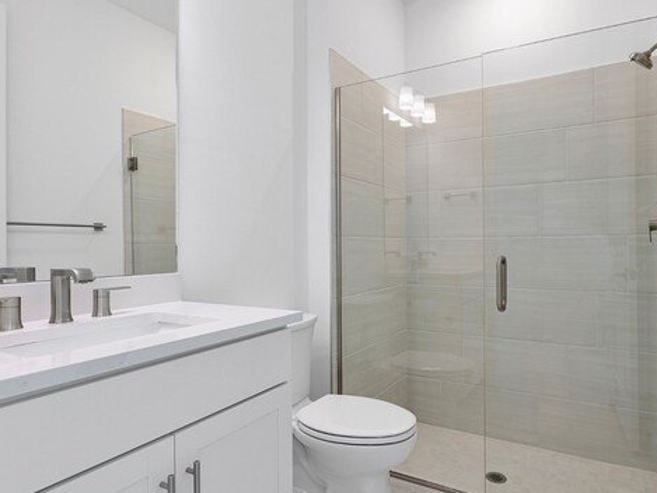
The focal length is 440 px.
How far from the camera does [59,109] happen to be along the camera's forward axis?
5.07 feet

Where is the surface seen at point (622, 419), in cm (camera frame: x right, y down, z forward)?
(121, 71, 171)

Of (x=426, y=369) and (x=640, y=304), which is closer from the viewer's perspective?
(x=640, y=304)

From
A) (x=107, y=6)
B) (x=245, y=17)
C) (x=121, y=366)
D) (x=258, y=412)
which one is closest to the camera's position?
(x=121, y=366)

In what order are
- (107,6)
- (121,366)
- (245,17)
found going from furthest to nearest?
(245,17) → (107,6) → (121,366)

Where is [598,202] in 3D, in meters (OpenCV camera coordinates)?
(1.12, -0.18, 1.72)

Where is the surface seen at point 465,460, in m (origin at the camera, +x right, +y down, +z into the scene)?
(0.64, 0.99, 1.99)

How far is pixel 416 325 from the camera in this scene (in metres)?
2.28

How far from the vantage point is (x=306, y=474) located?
1.71 m

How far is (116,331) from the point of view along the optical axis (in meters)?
1.48

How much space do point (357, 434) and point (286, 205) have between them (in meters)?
1.02

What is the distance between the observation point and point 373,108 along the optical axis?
223 cm

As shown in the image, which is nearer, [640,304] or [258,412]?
[258,412]

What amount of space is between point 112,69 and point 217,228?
2.33 ft

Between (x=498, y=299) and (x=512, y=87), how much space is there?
967 millimetres

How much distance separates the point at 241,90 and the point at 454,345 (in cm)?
156

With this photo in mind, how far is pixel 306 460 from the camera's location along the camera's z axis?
1688 mm

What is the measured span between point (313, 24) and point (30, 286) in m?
1.55

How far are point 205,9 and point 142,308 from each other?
1.29 metres

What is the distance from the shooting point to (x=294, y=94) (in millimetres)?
2027

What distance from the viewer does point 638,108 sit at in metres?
1.67

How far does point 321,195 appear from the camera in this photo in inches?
83.5

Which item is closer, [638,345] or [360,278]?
[638,345]
